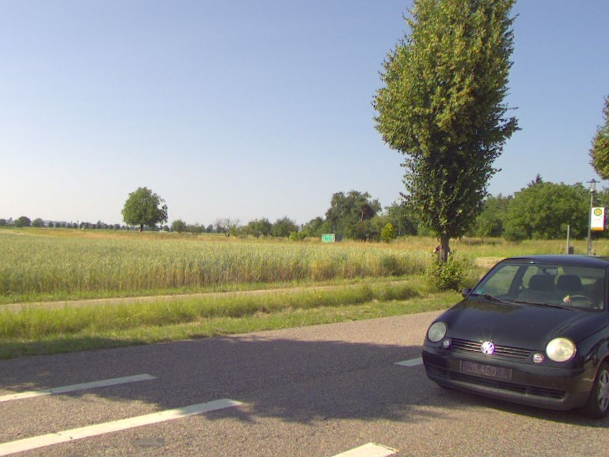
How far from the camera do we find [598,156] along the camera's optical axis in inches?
1369

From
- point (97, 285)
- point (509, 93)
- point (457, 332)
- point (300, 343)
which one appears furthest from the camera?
point (509, 93)

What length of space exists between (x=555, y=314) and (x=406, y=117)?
1423 centimetres

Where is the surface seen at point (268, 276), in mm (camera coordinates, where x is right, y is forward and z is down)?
(-1336, 22187, 1702)

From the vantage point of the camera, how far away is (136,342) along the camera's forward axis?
28.8 feet

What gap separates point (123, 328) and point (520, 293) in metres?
6.86

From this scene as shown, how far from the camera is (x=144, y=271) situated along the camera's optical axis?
18.1 metres

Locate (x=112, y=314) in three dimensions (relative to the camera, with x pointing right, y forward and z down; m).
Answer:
(-3.71, 11.30, 1.59)

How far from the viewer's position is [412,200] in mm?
20645

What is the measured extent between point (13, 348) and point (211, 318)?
205 inches

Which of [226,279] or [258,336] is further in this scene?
[226,279]

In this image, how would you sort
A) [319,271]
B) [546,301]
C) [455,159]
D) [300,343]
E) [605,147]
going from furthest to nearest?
[605,147]
[319,271]
[455,159]
[300,343]
[546,301]

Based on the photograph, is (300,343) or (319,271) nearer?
(300,343)

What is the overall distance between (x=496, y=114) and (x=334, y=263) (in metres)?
8.41

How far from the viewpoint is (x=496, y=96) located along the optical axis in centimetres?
1951

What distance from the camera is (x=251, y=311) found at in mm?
14149

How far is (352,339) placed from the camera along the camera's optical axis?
998cm

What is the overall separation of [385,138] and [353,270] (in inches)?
259

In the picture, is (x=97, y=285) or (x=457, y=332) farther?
(x=97, y=285)

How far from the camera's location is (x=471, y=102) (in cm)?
1917

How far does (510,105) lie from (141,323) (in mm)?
13170

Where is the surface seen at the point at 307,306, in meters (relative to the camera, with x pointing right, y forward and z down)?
(0.03, 15.51, 1.88)

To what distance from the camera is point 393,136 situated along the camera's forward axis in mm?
20968
